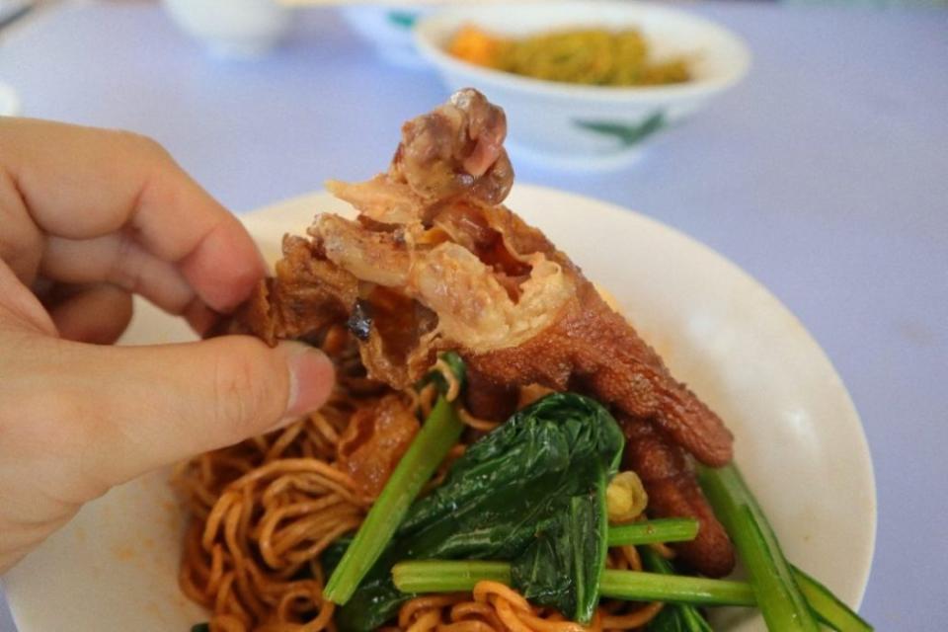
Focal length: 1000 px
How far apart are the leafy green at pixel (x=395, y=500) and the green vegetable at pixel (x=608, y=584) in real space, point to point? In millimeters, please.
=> 57
